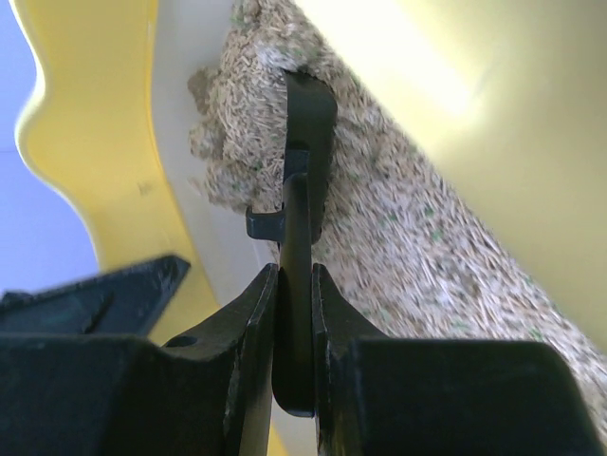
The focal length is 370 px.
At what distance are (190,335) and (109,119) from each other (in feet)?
0.606

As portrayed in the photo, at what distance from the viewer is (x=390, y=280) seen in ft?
0.711

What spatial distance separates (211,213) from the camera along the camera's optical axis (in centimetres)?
27.7

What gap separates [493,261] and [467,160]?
0.049 metres

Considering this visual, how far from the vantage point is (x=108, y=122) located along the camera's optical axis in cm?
21.5

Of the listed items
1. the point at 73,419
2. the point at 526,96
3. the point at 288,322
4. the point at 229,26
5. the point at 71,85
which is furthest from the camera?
the point at 229,26

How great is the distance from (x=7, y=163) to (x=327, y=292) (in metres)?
0.880

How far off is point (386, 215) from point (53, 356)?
186 mm

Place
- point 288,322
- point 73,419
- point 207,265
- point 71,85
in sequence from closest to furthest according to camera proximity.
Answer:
point 73,419 → point 288,322 → point 71,85 → point 207,265

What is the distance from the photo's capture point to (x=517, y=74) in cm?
14.5

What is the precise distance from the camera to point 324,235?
0.239 meters

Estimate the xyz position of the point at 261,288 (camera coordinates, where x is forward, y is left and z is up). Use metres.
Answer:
(0.114, 0.015, -0.019)

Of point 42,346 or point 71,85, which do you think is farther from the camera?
point 71,85

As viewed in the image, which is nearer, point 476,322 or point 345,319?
point 345,319

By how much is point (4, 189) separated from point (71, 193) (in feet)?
2.212

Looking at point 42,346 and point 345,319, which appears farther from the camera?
point 345,319

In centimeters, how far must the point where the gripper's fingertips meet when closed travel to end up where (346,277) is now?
9.6

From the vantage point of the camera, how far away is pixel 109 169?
23.0 centimetres

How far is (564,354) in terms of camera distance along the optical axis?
0.520ft

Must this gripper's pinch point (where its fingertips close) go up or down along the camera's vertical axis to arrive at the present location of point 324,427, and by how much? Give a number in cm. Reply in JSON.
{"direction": "down", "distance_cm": 2.0}

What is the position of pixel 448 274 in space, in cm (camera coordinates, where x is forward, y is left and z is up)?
(19.0, -7.0, -2.5)

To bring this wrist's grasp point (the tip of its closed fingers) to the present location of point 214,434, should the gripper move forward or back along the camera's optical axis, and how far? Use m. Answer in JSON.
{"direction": "back", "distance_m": 0.086}

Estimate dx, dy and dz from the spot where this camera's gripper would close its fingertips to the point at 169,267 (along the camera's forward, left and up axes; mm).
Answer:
(34, 65, -2)

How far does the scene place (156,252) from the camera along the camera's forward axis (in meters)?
0.242

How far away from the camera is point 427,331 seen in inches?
8.17

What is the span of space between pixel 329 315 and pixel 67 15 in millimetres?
171

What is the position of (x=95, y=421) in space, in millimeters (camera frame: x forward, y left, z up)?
(31, 18, -17)
